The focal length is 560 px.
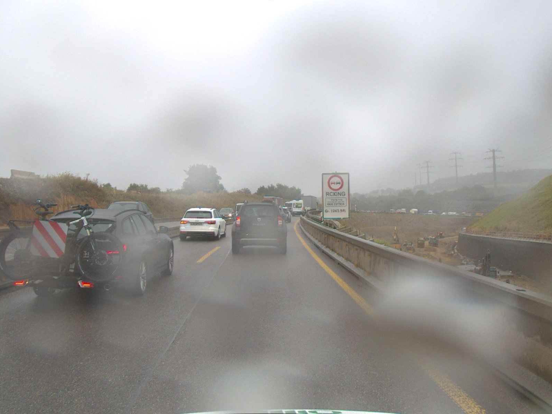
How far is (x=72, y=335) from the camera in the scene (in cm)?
763

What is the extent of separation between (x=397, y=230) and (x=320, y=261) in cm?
370

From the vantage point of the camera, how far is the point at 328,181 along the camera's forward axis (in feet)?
83.2

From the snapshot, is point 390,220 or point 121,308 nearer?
point 121,308

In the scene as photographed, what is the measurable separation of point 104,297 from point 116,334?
53 cm

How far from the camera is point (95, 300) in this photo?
25.5 ft

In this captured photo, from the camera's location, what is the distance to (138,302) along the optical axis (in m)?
8.26

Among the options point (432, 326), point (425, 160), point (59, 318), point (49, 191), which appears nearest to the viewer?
point (432, 326)

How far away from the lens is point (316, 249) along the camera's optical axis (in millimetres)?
25353

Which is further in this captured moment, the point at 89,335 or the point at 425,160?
the point at 425,160

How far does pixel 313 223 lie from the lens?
2541 centimetres

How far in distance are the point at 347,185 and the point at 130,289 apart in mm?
18023

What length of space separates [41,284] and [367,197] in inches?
753

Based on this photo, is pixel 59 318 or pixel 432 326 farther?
pixel 59 318

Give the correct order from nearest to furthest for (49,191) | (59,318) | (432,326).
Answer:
1. (432,326)
2. (59,318)
3. (49,191)

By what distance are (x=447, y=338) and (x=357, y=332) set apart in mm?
18707

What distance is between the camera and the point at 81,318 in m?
7.71

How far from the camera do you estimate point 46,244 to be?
7.68 meters

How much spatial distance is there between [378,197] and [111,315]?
1873 cm

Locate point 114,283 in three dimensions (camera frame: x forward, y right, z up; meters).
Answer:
(8.22, -2.40, -1.07)

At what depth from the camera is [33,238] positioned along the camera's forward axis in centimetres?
767

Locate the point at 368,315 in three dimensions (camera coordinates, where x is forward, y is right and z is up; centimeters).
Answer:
(2468, 409, -458)

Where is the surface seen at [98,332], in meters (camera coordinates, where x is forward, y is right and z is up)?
(7.79, -2.49, -1.68)
